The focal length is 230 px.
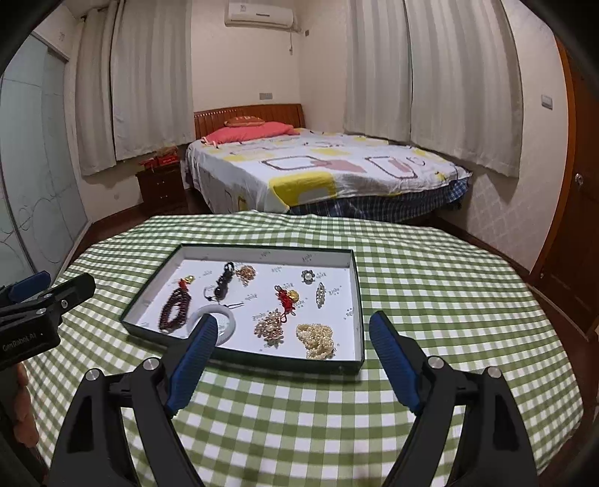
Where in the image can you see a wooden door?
[577,224]

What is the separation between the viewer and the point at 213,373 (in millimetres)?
235

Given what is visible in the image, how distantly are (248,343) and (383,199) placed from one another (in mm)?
774

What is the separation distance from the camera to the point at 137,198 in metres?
2.107

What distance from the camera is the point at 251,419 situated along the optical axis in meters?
0.190

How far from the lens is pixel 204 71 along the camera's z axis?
5.874 ft

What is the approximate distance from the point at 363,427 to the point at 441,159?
1.596 metres

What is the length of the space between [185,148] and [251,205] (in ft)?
6.462

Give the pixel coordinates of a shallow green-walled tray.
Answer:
(359, 287)

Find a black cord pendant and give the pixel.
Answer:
[223, 279]

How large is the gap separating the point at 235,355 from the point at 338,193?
610 mm

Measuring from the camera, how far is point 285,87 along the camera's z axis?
2.341 m

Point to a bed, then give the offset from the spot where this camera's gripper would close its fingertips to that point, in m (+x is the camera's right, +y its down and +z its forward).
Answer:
[318,168], offset (0.090, -0.345, 0.626)

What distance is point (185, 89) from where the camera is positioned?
1.704 metres

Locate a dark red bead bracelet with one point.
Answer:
[173,308]

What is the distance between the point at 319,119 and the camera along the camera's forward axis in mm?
2382

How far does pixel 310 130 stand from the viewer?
256.3 centimetres

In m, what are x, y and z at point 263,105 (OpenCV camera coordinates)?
(-0.342, -1.818, 2.307)

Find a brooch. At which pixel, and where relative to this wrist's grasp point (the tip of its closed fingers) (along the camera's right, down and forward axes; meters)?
(321, 294), offset (0.043, 0.020, 0.210)

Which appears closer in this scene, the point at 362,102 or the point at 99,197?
the point at 362,102

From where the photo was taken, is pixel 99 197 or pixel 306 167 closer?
pixel 306 167

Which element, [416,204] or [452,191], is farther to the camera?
[452,191]

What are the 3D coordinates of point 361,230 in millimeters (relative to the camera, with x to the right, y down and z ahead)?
(171, -66, 550)
